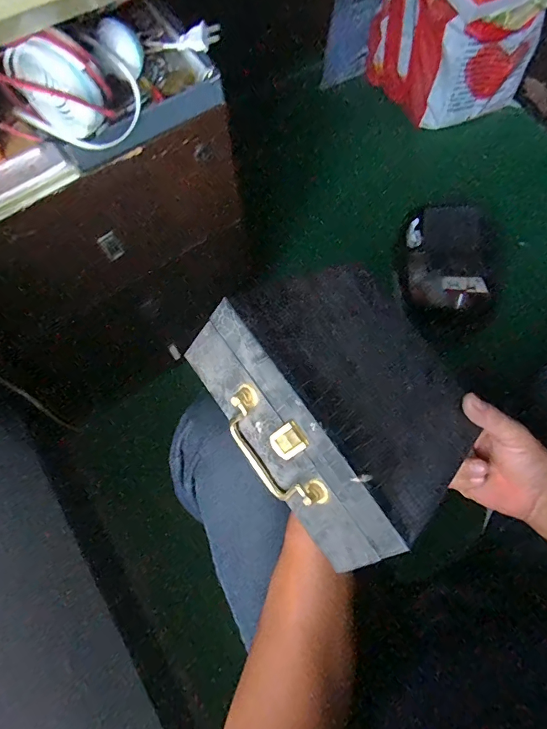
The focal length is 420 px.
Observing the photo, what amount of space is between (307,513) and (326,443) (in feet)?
0.21

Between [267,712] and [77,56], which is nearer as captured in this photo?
[267,712]

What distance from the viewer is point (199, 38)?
47.7 centimetres

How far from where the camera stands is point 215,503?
0.43 m

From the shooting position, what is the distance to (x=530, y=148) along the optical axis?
1302 mm

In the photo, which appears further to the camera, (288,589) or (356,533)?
(288,589)

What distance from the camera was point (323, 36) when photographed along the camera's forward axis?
3.982 ft

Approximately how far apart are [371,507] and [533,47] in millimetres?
1385

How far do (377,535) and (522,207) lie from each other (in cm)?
150.1

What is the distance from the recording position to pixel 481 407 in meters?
0.37

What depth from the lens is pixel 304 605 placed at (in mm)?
358

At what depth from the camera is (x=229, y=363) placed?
1.011 feet

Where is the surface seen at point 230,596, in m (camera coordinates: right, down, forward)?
(-0.043, 0.232, 0.423)

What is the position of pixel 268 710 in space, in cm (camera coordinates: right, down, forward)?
(-0.4, 25.9, 31.7)

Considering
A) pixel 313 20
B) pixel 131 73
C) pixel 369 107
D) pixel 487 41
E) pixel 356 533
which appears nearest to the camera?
pixel 356 533

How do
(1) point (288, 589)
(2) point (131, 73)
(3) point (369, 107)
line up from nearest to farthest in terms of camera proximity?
(1) point (288, 589) < (2) point (131, 73) < (3) point (369, 107)

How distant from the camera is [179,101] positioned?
1.554ft

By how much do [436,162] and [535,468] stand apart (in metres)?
1.28

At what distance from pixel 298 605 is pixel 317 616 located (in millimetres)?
17

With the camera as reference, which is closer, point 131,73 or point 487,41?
point 131,73

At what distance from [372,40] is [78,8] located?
1.10m

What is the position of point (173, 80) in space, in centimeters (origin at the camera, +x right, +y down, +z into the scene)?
(-11.6, -32.9, 49.0)

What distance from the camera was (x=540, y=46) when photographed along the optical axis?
3.671 ft
